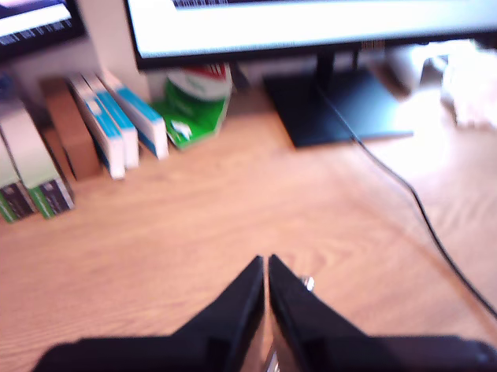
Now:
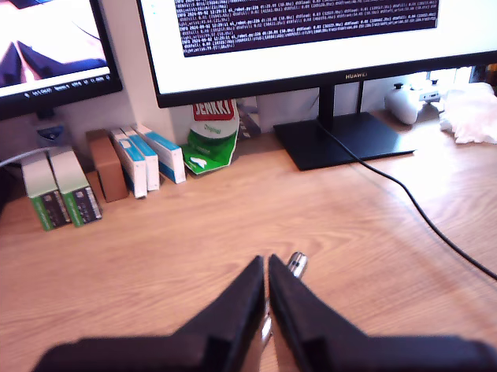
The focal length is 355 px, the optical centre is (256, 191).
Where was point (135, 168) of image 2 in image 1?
[112, 148]
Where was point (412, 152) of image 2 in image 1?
[411, 134]
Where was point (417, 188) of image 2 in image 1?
[418, 184]
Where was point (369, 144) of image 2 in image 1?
[368, 118]
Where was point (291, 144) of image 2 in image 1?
[285, 110]
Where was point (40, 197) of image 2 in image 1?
[0, 191]
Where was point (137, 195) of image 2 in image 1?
[114, 176]
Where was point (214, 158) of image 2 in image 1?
[199, 122]
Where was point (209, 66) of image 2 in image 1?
[202, 24]
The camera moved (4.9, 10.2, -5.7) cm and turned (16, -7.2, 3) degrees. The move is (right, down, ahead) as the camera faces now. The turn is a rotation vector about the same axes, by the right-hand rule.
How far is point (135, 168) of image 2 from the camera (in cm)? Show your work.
Match in image 1: (112, 148)
Lens distortion: small
Without the rotation = (112, 148) rotated by (-16, 7.2, -3) degrees = (162, 254)
Shift in y = 254 − 168 = 86 px
Pixels from centre = 254 − 191 = 63 px
Depth = (focal length × move down − pixels from centre × move ahead) ÷ shift = (355 × 10.2 − 63 × (-5.7)) ÷ 86 = (3621 − (-359.1)) ÷ 86 = 3980.1 ÷ 86 = 46.3 cm
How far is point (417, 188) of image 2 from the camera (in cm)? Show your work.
Match in image 1: (418, 184)
Lens distortion: small
Without the rotation = (418, 184) rotated by (-16, 7.2, -3) degrees = (484, 278)
Shift in y = 278 − 188 = 90 px
Pixels from centre = 278 − 191 = 87 px
Depth = (focal length × move down − pixels from centre × move ahead) ÷ shift = (355 × 10.2 − 87 × (-5.7)) ÷ 90 = (3621 − (-495.9)) ÷ 90 = 4116.9 ÷ 90 = 45.7 cm
